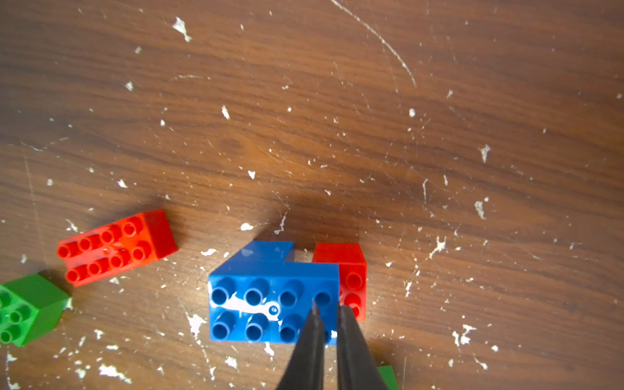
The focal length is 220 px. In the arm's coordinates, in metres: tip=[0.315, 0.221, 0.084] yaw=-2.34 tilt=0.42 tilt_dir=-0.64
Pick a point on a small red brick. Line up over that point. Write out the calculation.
Small red brick: at (352, 270)
Where the gripper would land: (328, 267)
Offset right in the image ≈ 0.014 m
Offset up in the image ≈ 0.012 m
Image right, in the arm's axes = (cos(yaw), sin(yaw)) = (cos(-2.34), sin(-2.34)) = (-0.696, -0.718)
Image up, in the arm's axes = (-sin(yaw), cos(yaw)) = (0.718, -0.696)
Move = offset right × image right + offset up × image up = 0.014 × (-0.696, -0.718) + 0.012 × (0.718, -0.696) = (-0.001, -0.018) m
Goal = tip + move = (0.315, 0.221) + (-0.001, -0.018) = (0.314, 0.203) m
Distance to move = √((-0.001)² + (-0.018)²) = 0.018 m
Lined up before moving (within 0.02 m)? 0.018 < 0.02, so yes
